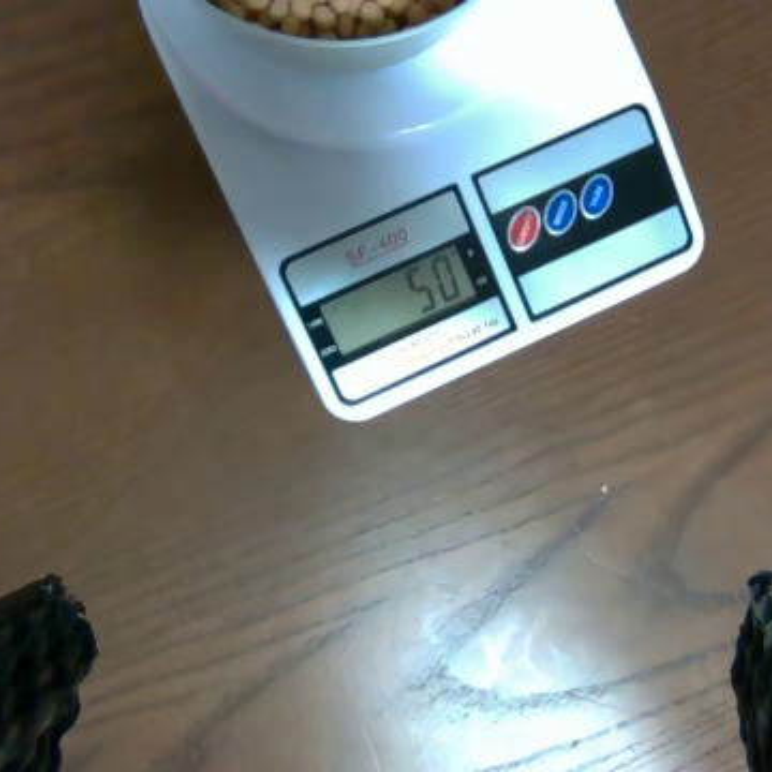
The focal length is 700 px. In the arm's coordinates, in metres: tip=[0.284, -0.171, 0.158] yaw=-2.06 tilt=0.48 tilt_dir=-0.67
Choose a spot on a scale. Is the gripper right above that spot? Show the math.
Scale: at (457, 191)
Going straight down, the gripper lands at: (374, 485)
Gap right in the picture ≈ 0.026 m
Gap up in the picture ≈ 0.104 m
Picture right, in the arm's axes = (cos(yaw), sin(yaw)) = (cos(-2.06), sin(-2.06)) = (-0.470, -0.883)
Picture up, in the arm's axes = (-sin(yaw), cos(yaw)) = (0.883, -0.470)
Move = gap right × picture right + gap up × picture up = 0.026 × (-0.470, -0.883) + 0.104 × (0.883, -0.470) = (0.080, -0.072) m
Goal = tip + move = (0.284, -0.171) + (0.080, -0.072) = (0.364, -0.243) m
Distance to move = √(0.080² + (-0.072)²) = 0.108 m
Lined up (within 0.02 m)? 0.108 ≥ 0.02, so no
